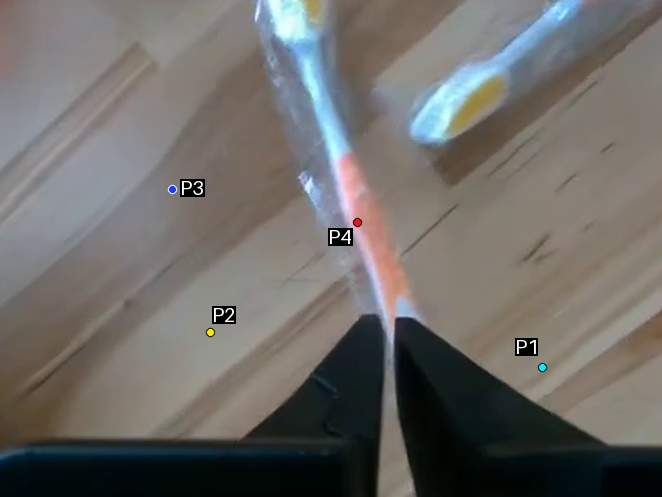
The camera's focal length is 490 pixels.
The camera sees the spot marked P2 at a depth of 0.175 m.
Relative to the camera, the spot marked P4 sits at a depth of 0.169 m.
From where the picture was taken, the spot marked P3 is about 0.162 m away.
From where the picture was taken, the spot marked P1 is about 0.189 m away.
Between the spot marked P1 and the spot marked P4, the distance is 0.094 m.
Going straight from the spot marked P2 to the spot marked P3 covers 0.052 m.
